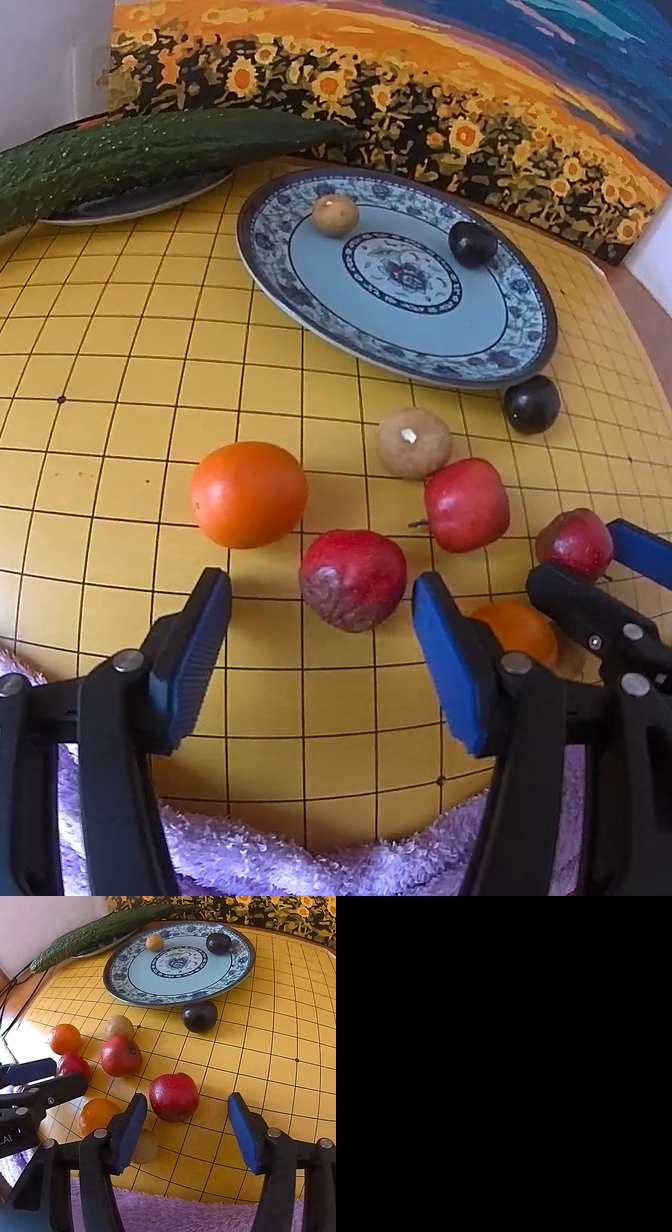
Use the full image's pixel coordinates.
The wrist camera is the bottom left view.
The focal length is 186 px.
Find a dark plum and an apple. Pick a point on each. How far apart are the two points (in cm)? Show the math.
Dark plum: at (199, 1016), depth ≈ 14.1 cm
Apple: at (173, 1097), depth ≈ 10.4 cm
Offset across the image ≈ 5.5 cm
Depth offset = 14.1 - 10.4 = 3.7 cm
Distance = sqrt(offset across the image^2 + depth offset^2) = sqrt(5.5^2 + 3.7^2) = 6.6 cm
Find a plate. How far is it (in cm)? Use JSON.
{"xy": [236, 979], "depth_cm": 16.2}
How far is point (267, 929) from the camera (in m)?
0.247
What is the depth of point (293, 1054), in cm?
13.7
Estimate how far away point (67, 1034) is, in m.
0.145
